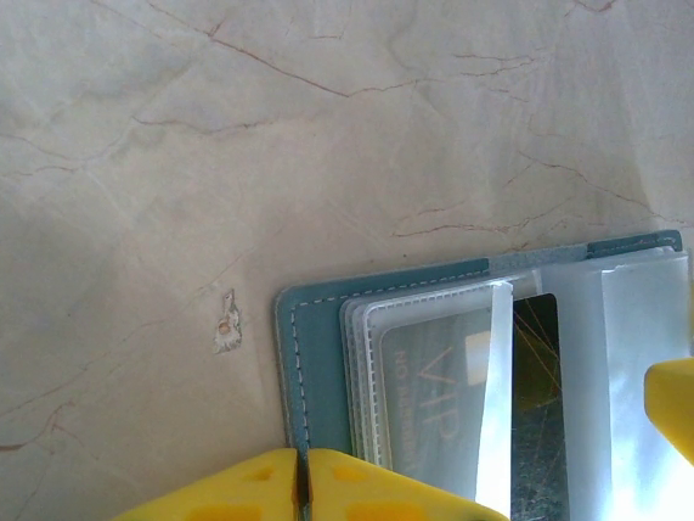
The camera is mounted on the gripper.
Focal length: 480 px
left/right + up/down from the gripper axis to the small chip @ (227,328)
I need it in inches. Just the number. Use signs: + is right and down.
(-0.5, -1.1)
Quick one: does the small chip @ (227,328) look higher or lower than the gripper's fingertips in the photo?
Higher
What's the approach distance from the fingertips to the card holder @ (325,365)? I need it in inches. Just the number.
0.4
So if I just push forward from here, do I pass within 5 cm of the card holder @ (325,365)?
Yes
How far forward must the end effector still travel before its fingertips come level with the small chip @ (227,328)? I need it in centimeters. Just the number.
0.8
